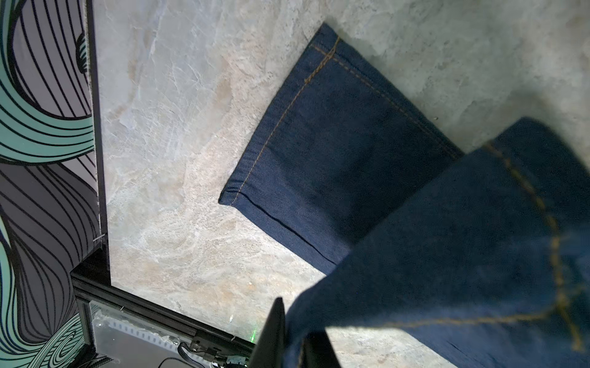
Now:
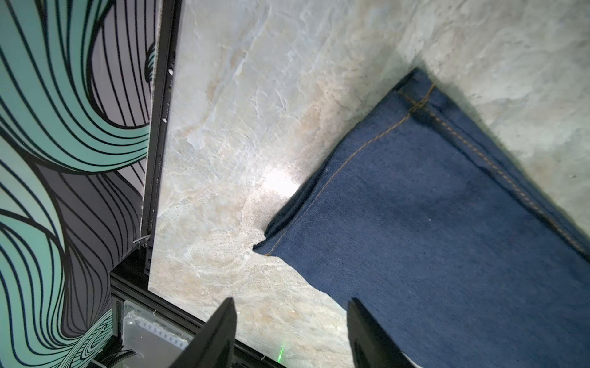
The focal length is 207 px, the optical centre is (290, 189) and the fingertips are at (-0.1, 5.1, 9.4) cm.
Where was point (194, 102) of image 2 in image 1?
[119, 83]
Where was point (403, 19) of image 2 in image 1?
out of view
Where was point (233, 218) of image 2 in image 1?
[177, 196]
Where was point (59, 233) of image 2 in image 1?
[1, 227]
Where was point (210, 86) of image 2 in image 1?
[130, 67]
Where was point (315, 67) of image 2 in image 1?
[217, 41]
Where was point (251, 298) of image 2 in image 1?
[210, 277]
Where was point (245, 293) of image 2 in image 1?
[203, 273]
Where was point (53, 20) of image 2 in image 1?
out of view
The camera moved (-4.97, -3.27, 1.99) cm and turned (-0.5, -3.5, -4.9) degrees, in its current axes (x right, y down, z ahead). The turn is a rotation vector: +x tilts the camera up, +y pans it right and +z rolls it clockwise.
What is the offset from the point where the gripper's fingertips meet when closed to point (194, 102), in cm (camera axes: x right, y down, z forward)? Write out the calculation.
In image 1: (119, 83)
Lens distortion: small
Corrected for the turn = (119, 83) rotated by (0.5, 3.5, 4.9) degrees = (148, 72)
Shift in x = 148 - 194 = -46 px
Pixels from centre = 148 - 290 = -142 px
Depth = (focal length * move right - pixels from centre * move ahead) / shift = (207 * (-4.97) - (-142) * 1.99) / (-46) = (-1028.79 - (-282.58)) / (-46) = -746.21 / (-46) = 16.2 cm
Right of the camera: about -7.5 cm
Down from the camera: about -6.3 cm
Offset = (right, down, depth) - fingertips = (-7.5, -6.3, 16.2) - (-0.1, 5.1, 9.4) = (-7.4, -11.4, 6.8) cm
Between the fingers? no
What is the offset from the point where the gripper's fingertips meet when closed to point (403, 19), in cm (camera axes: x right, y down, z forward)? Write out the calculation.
In image 1: out of view, so can't triangulate
Depth by eye: about 10.8 cm
Right of the camera: about 5.9 cm
Down from the camera: about -8.3 cm
Offset = (right, down, depth) - fingertips = (5.9, -8.3, 10.8) - (-0.1, 5.1, 9.4) = (6.0, -13.4, 1.4) cm
Between the fingers? no
